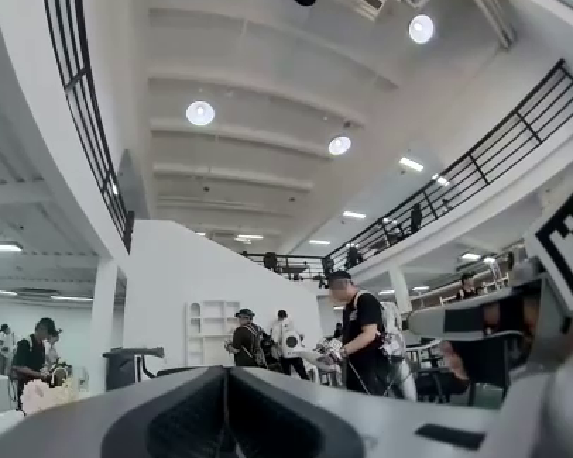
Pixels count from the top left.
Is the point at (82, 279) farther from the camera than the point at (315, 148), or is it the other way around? the point at (315, 148)
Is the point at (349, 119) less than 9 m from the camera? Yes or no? yes
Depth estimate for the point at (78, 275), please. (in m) 3.26 m
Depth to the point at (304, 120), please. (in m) 6.09 m
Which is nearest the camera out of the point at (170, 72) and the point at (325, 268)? the point at (170, 72)
